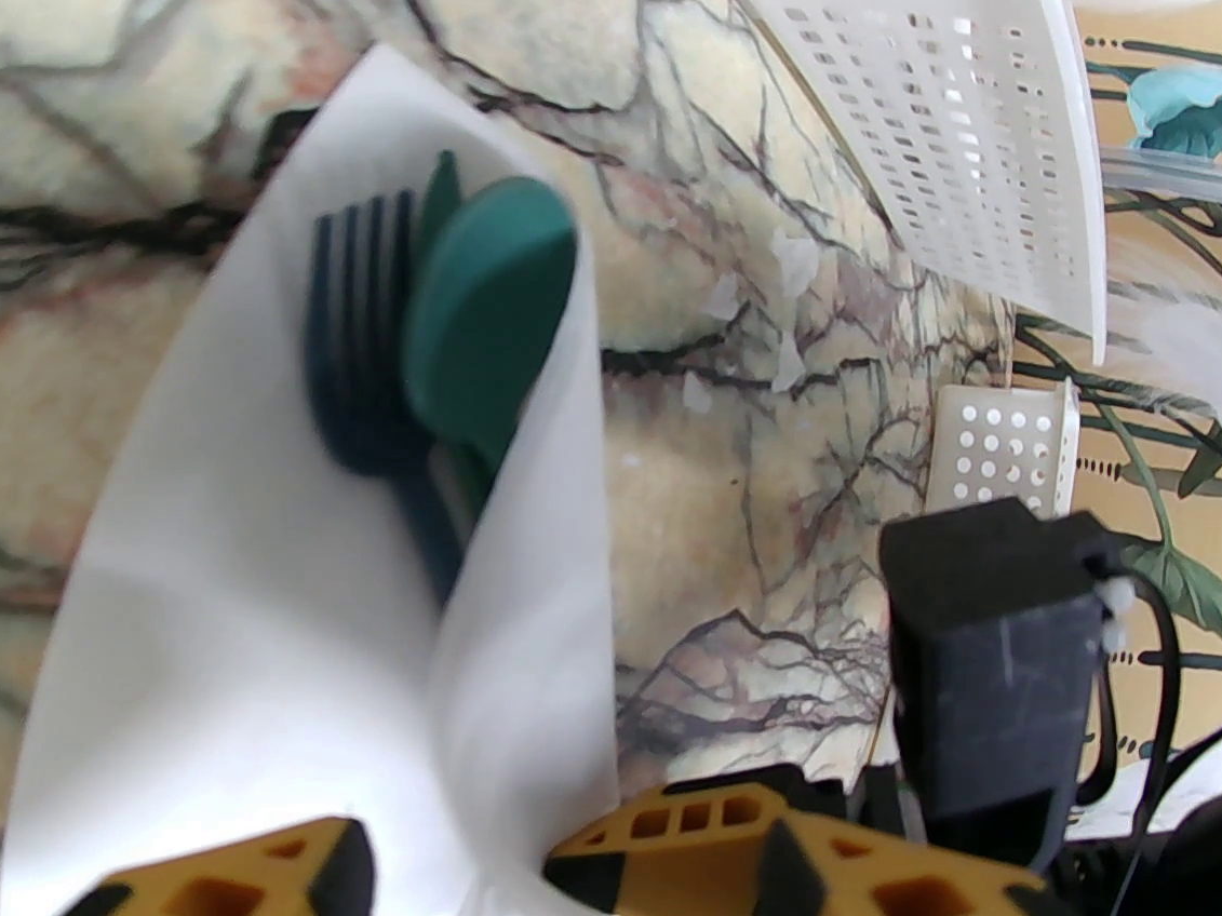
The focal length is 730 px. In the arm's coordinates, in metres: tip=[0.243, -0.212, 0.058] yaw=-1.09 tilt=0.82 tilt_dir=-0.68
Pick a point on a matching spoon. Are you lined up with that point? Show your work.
Matching spoon: pixel (487, 318)
Going straight down, the gripper lands at: (339, 707)
Error right in the picture ≈ 0.023 m
Error up in the picture ≈ 0.069 m
Picture right, in the arm's axes = (cos(yaw), sin(yaw)) = (cos(-1.09), sin(-1.09)) = (0.462, -0.887)
Picture up, in the arm's axes = (-sin(yaw), cos(yaw)) = (0.887, 0.462)
Move = error right × picture right + error up × picture up = 0.023 × (0.462, -0.887) + 0.069 × (0.887, 0.462) = (0.072, 0.011) m
Target = tip + move = (0.243, -0.212) + (0.072, 0.011) = (0.315, -0.201) m
Length of the move = √(0.072² + 0.011²) = 0.073 m
Lined up (within 0.02 m)? 0.073 ≥ 0.02, so no
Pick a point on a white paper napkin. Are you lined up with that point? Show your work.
White paper napkin: pixel (266, 659)
Going straight down, the gripper lands at: (339, 707)
Error right in the picture ≈ -0.014 m
Error up in the picture ≈ 0.013 m
Picture right, in the arm's axes = (cos(yaw), sin(yaw)) = (cos(-1.09), sin(-1.09)) = (0.462, -0.887)
Picture up, in the arm's axes = (-sin(yaw), cos(yaw)) = (0.887, 0.462)
Move = error right × picture right + error up × picture up = -0.014 × (0.462, -0.887) + 0.013 × (0.887, 0.462) = (0.005, 0.018) m
Target = tip + move = (0.243, -0.212) + (0.005, 0.018) = (0.248, -0.194) m
Length of the move = √(0.005² + 0.018²) = 0.019 m
Lined up (within 0.02 m)? 0.019 < 0.02, so yes
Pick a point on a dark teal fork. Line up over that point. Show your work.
Dark teal fork: pixel (359, 332)
Going straight down, the gripper lands at: (339, 707)
Error right in the picture ≈ 0.007 m
Error up in the picture ≈ 0.067 m
Picture right, in the arm's axes = (cos(yaw), sin(yaw)) = (cos(-1.09), sin(-1.09)) = (0.462, -0.887)
Picture up, in the arm's axes = (-sin(yaw), cos(yaw)) = (0.887, 0.462)
Move = error right × picture right + error up × picture up = 0.007 × (0.462, -0.887) + 0.067 × (0.887, 0.462) = (0.063, 0.025) m
Target = tip + move = (0.243, -0.212) + (0.063, 0.025) = (0.306, -0.187) m
Length of the move = √(0.063² + 0.025²) = 0.068 m
Lined up before the move (within 0.02 m)? 0.068 ≥ 0.02, so no
